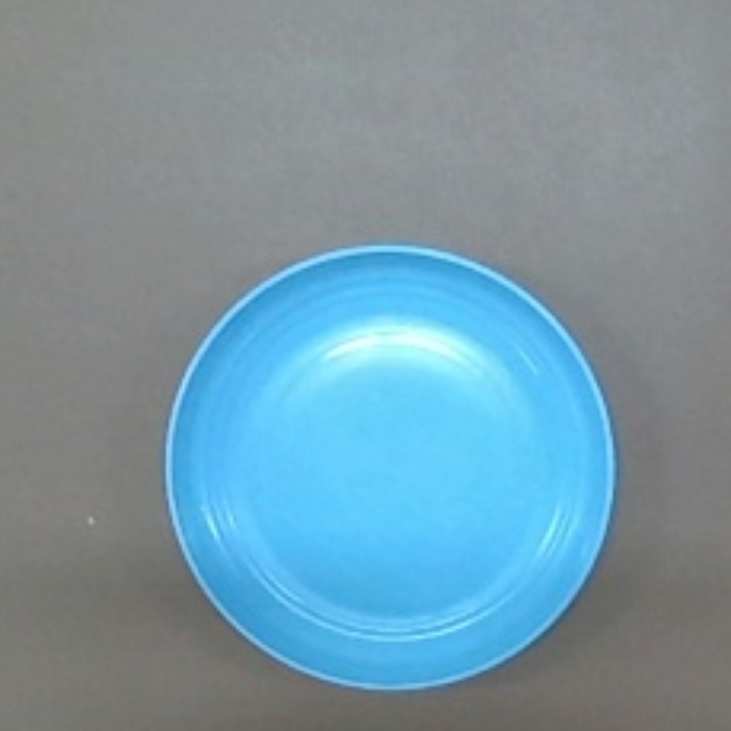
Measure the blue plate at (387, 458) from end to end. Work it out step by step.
Physical span ≈ 19.6 cm
Endpoints: (167, 467), (614, 467)
Apparent span = 614 - 167 = 447 px
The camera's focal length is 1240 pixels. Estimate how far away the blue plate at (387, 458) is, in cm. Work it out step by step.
Depth = focal length · physical span / apparent span = 1240 · 19.6 / 447 = 54.4 cm
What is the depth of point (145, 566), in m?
0.573
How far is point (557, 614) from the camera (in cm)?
55.2
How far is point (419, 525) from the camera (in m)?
0.564
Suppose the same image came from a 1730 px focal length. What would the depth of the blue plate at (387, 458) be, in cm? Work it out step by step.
Depth = focal length · physical span / apparent span = 1730 · 19.6 / 447 = 75.9 cm
